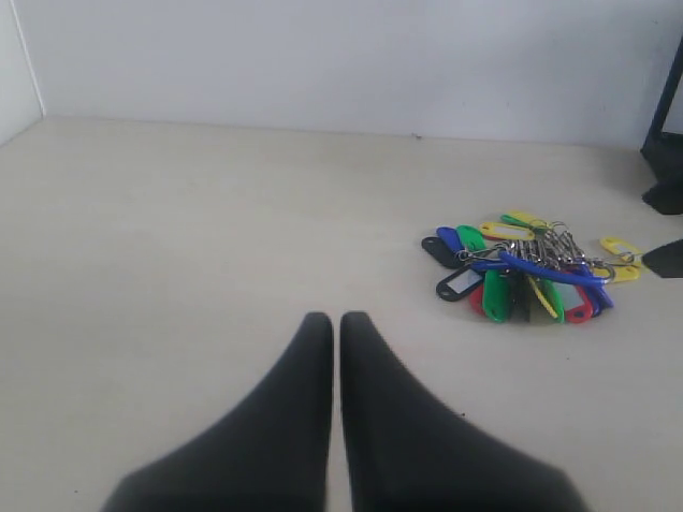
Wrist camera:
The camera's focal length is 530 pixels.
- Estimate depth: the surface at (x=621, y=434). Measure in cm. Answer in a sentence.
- The surface at (x=621, y=434) sits 32.4 cm from the camera.
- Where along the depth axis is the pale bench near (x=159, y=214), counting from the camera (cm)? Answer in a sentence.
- From the viewpoint of this photo, the pale bench near (x=159, y=214) is 52.2 cm away.
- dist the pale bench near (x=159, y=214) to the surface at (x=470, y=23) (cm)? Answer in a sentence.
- The Euclidean distance from the pale bench near (x=159, y=214) to the surface at (x=470, y=23) measures 41.1 cm.
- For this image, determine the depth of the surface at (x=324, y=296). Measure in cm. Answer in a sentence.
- The distance from the camera to the surface at (x=324, y=296) is 42.4 cm.
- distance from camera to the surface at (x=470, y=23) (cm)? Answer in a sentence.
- The depth of the surface at (x=470, y=23) is 60.8 cm.
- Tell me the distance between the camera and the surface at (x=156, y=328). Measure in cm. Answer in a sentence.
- The estimated depth of the surface at (x=156, y=328) from the camera is 39.2 cm.
